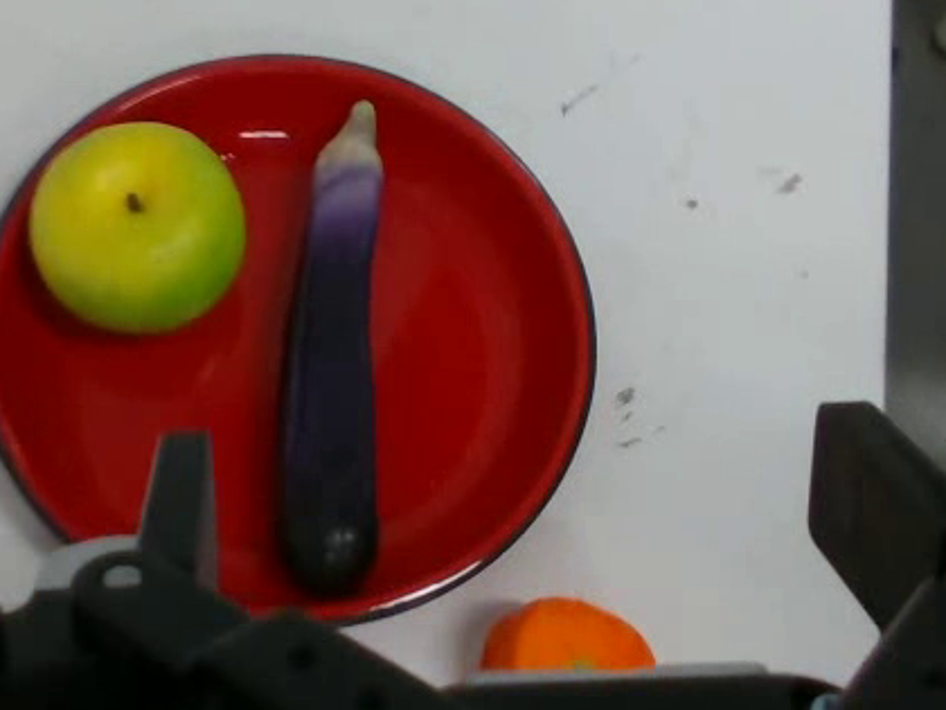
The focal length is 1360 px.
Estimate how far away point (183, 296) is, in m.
0.512
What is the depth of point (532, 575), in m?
0.523
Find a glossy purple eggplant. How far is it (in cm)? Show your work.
Position in the image: (329, 366)
Edge pixels: (326, 596), (332, 140)
Apparent size = √((332 − 326)² + (596 − 140)²) = 456 px
Real size ≈ 18.3 cm
Distance = focal length × real size ÷ apparent size = 1360 × 18.3 ÷ 456 = 54.6 cm
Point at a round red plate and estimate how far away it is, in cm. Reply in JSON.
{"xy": [492, 325], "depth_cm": 56.0}
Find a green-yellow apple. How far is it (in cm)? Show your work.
Position in the image: (136, 228)
Edge pixels: (30, 228), (246, 228)
Apparent size = 246 − 30 = 216 px
Real size ≈ 8.2 cm
Distance = focal length × real size ÷ apparent size = 1360 × 8.2 ÷ 216 = 51.6 cm
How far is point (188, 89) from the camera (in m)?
0.564
